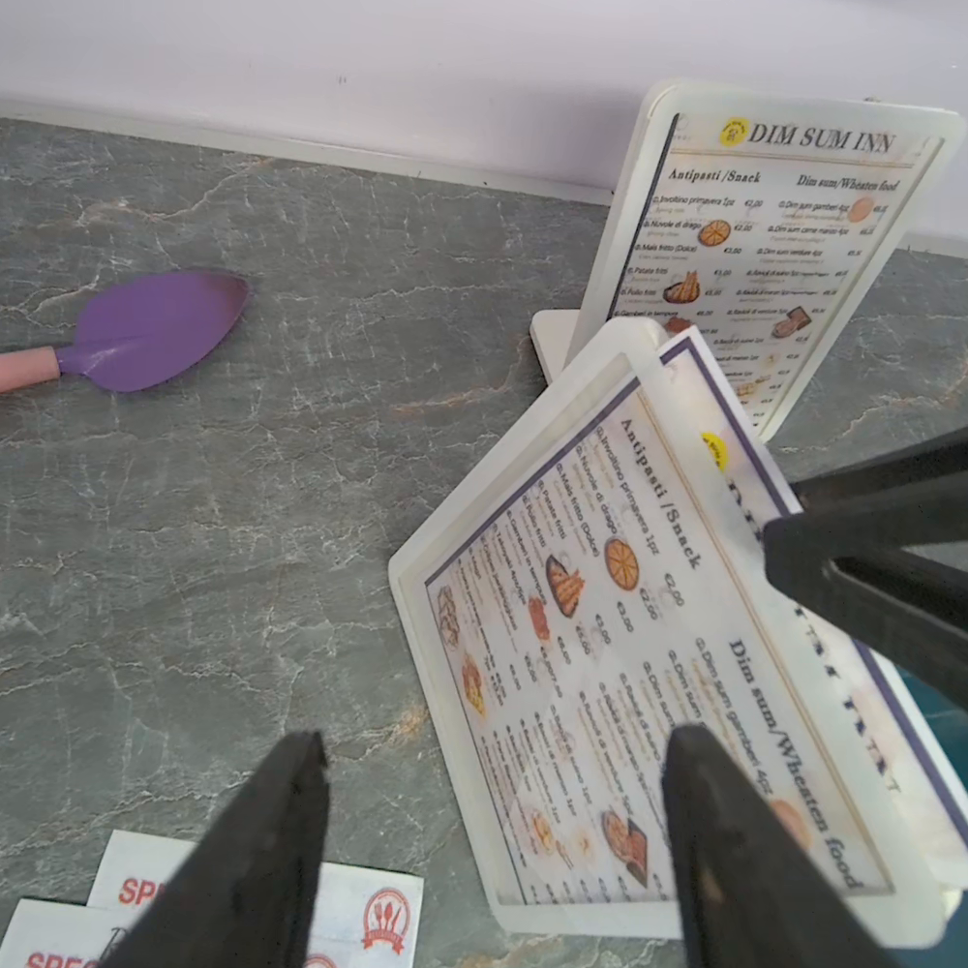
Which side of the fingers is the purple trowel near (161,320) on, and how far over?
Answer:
Roughly 0.196 meters to the left for the purple trowel near (161,320).
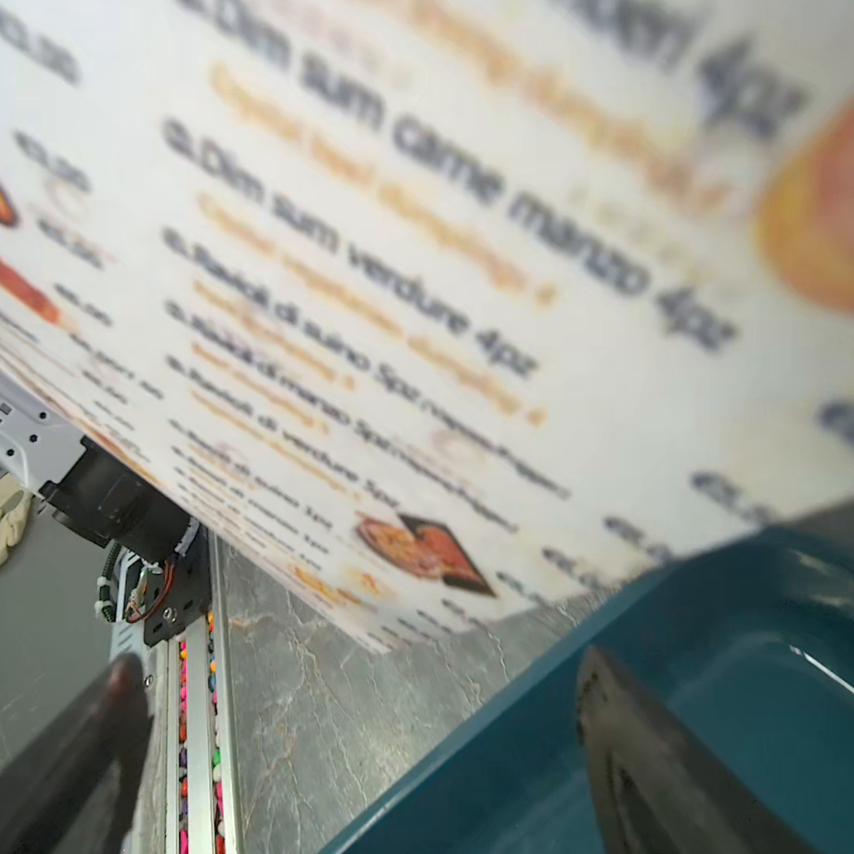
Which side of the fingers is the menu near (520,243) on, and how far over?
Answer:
Roughly 0.015 meters to the right for the menu near (520,243).
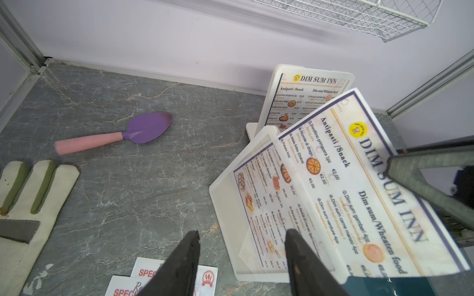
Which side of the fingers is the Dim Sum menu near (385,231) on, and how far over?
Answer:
Roughly 0.122 meters to the right for the Dim Sum menu near (385,231).
